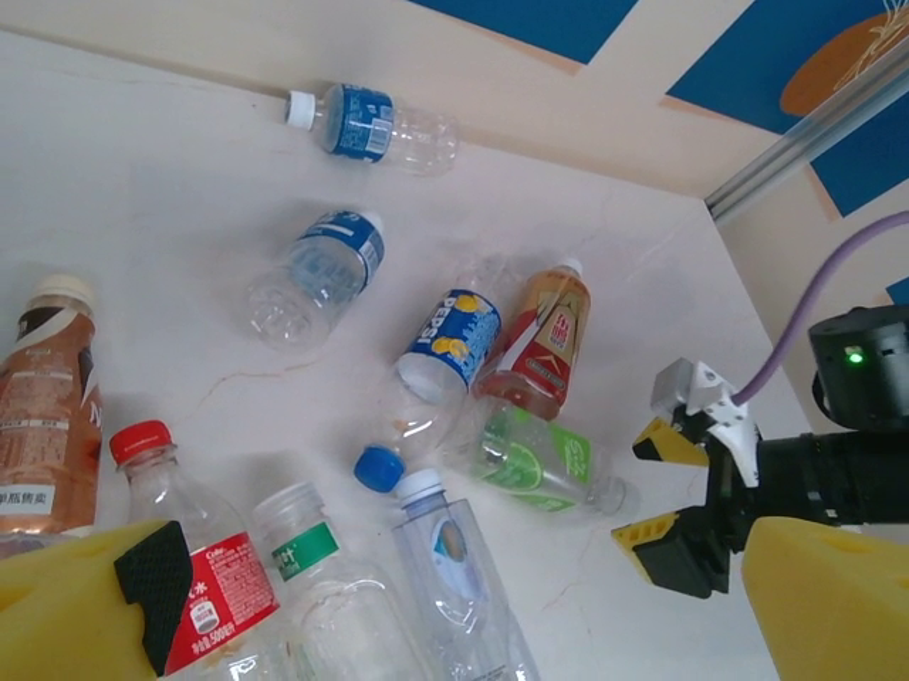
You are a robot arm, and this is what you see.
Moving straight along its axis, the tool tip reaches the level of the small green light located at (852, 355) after 199 millimetres.
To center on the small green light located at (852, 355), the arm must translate right.
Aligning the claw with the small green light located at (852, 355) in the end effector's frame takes 212 millimetres right and 65 millimetres down.
